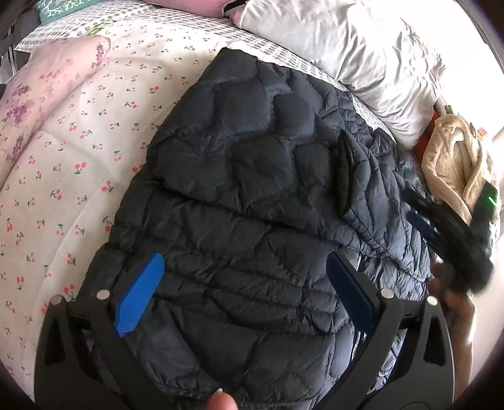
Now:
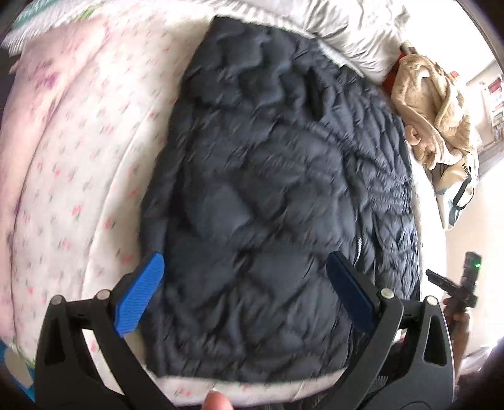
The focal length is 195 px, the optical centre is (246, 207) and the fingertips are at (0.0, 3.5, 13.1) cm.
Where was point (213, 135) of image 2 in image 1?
[171, 240]
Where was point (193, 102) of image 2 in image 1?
[156, 182]
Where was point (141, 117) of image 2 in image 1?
[94, 186]
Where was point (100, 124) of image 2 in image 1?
[53, 182]
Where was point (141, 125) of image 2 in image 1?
[92, 197]
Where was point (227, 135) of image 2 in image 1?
[188, 245]
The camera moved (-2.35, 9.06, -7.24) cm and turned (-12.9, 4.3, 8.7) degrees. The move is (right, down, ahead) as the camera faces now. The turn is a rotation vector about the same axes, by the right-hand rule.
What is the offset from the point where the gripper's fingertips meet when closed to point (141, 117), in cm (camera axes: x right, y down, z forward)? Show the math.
In image 1: (94, 186)
Lens distortion: too large to triangulate
Depth ≈ 20.3 cm
Right of the camera ≈ -13.3 cm
Down from the camera ≈ -11.3 cm
Offset = (right, down, depth) − fingertips = (-13.3, -11.3, 20.3) − (0.0, 3.5, 13.1) = (-13.3, -14.8, 7.2) cm
Would closing now pinch that exact spot? no
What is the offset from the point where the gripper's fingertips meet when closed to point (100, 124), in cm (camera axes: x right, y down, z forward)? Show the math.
In image 1: (53, 182)
Lens distortion: too large to triangulate
Depth ≈ 17.6 cm
Right of the camera ≈ -18.2 cm
Down from the camera ≈ -10.3 cm
Offset = (right, down, depth) − fingertips = (-18.2, -10.3, 17.6) − (0.0, 3.5, 13.1) = (-18.2, -13.8, 4.5) cm
Would closing now pinch that exact spot? no
